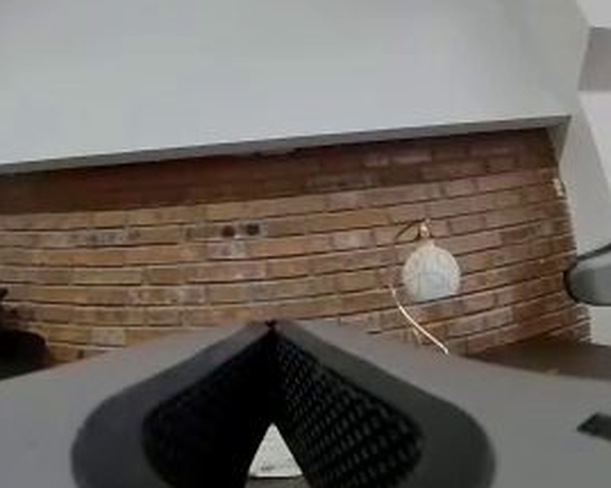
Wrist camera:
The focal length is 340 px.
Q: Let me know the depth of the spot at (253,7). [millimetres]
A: Around 907 millimetres
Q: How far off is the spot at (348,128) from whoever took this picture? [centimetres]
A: Around 89.9 centimetres
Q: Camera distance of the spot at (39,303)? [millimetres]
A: Around 940 millimetres
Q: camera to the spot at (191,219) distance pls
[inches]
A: Around 39.2 inches
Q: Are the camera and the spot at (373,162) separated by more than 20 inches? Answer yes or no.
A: Yes
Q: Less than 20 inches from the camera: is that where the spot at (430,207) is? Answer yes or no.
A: No
